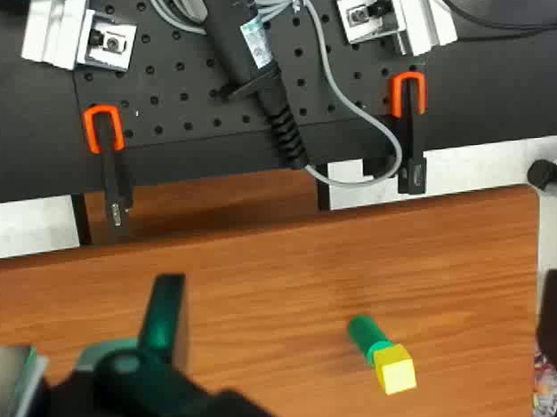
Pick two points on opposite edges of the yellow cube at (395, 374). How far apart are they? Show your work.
True span ≈ 4.2 cm
Opposite edges: (389, 347), (400, 391)
Span in the image = sqrt((400 - 389)^2 + (391 - 347)^2) = 45 px
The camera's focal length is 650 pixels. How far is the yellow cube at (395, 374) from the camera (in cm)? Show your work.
Depth = focal length * true span / span in the image = 650 * 4.2 / 45 = 60.7 cm
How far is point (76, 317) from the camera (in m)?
0.633
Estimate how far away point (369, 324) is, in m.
0.668
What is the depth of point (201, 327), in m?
0.657
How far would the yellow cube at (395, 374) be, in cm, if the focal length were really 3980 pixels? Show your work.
Depth = focal length * true span / span in the image = 3980 * 4.2 / 45 = 371.5 cm
